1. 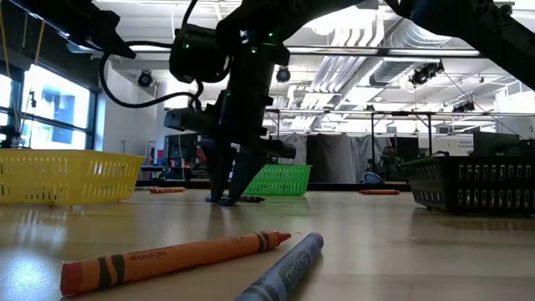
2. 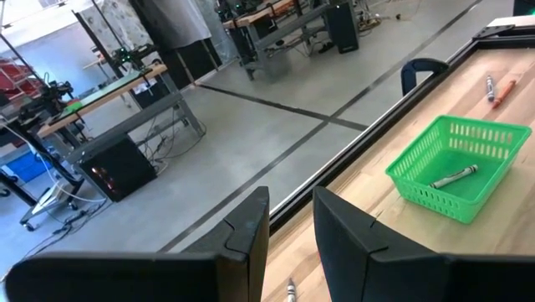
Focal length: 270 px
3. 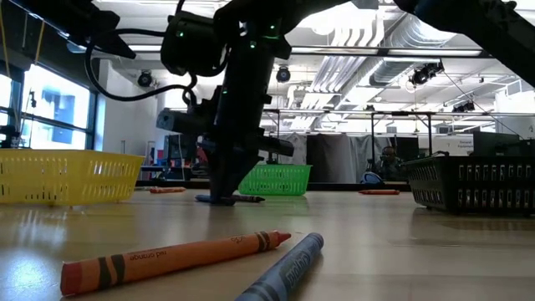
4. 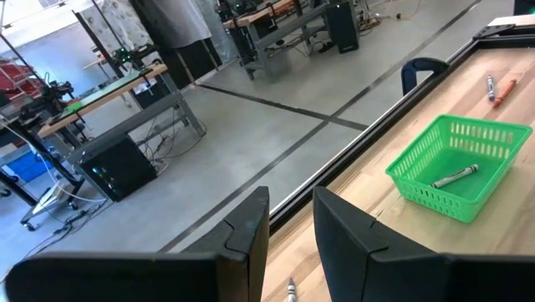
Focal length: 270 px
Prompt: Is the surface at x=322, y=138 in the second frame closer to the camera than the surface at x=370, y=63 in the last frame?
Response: Yep.

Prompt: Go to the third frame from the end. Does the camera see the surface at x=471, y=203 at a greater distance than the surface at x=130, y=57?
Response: Nope.

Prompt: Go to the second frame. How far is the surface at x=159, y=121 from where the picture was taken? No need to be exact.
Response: About 11 ft.

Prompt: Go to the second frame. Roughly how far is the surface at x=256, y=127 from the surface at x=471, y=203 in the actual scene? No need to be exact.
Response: About 8 ft.

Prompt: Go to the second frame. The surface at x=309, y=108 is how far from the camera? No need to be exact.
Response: About 9 ft.

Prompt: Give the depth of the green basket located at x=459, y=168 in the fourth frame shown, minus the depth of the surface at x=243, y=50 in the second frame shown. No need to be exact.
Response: -11 ft.

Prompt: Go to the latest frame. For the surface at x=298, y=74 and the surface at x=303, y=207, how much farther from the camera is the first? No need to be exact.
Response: About 10 ft.

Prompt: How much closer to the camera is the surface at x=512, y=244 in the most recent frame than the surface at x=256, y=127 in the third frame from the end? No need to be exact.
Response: 8 ft.

